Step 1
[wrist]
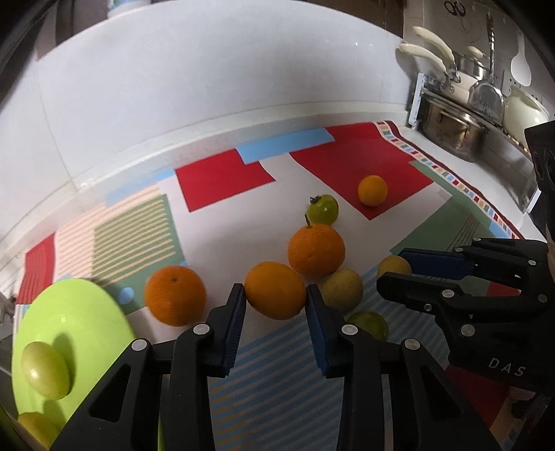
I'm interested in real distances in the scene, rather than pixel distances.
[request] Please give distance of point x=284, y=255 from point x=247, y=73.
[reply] distance from point x=284, y=255 to point x=247, y=73 is roughly 24.3 cm
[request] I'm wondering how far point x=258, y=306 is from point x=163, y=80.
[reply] Taking depth into account, point x=163, y=80 and point x=258, y=306 are 26.3 cm apart.
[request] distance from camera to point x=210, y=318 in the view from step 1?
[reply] By my estimate, point x=210, y=318 in the view from step 1 is 9.0 cm from the camera.
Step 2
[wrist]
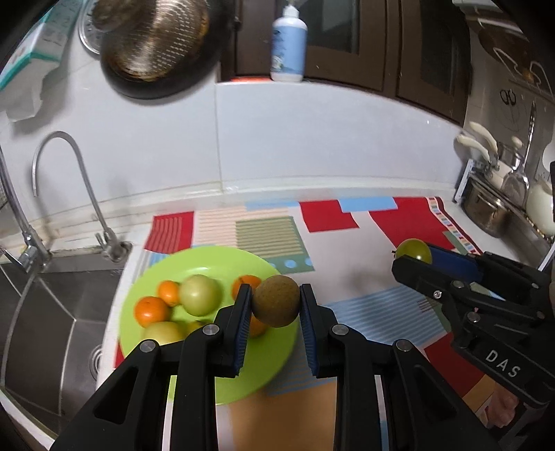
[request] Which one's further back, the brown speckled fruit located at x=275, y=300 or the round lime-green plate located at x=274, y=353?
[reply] Of the brown speckled fruit located at x=275, y=300 and the round lime-green plate located at x=274, y=353, the one sitting further away is the round lime-green plate.
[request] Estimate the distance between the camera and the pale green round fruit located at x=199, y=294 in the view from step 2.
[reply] From where the picture was taken, the pale green round fruit located at x=199, y=294 in the view from step 2 is about 21.7 cm away.
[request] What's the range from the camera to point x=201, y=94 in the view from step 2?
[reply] The camera depth at point x=201, y=94 in the view from step 2 is 27.6 cm.
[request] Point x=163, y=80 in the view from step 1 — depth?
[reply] Seen from the camera, point x=163, y=80 in the view from step 1 lies at a depth of 17.7 cm.
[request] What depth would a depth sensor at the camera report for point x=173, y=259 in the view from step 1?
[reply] Point x=173, y=259 in the view from step 1 has a depth from the camera of 16.9 cm.
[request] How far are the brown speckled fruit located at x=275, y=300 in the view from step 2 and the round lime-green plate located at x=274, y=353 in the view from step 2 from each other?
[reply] From the brown speckled fruit located at x=275, y=300 in the view from step 2 to the round lime-green plate located at x=274, y=353 in the view from step 2 it is 12.3 cm.
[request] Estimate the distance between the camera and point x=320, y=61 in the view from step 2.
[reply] In camera coordinates, point x=320, y=61 in the view from step 2 has a depth of 32.1 cm.
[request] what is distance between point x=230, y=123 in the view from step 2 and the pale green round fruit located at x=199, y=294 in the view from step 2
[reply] The real-world distance between point x=230, y=123 in the view from step 2 and the pale green round fruit located at x=199, y=294 in the view from step 2 is approximately 27.6 cm.
